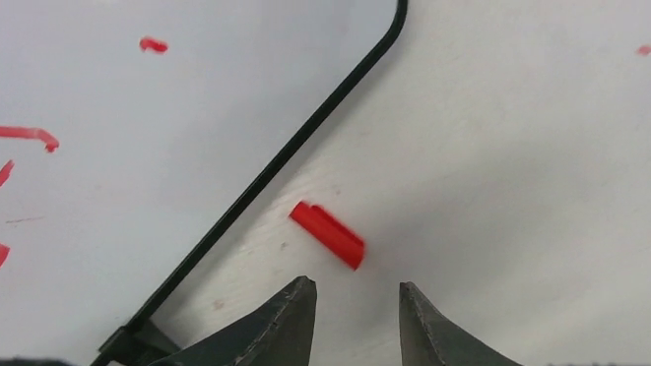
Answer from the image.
Estimate the distance from the fingertips to the whiteboard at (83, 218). (in centimeters) Reply in plain English. Measured at the fingertips, my distance to the whiteboard is 10.1 cm.
Tell me which way, left or right, the TCP should go for the red marker cap at (335, 235). Reply in plain English. In this image, the red marker cap at (335, 235) sits on the gripper's left.
Along the line the hand is pointing, how far ahead of the fingertips does the red marker cap at (335, 235) lie in centimeters? Reply in plain English. In the gripper's forward direction, the gap from the tips to the red marker cap at (335, 235) measures 5.3 cm.
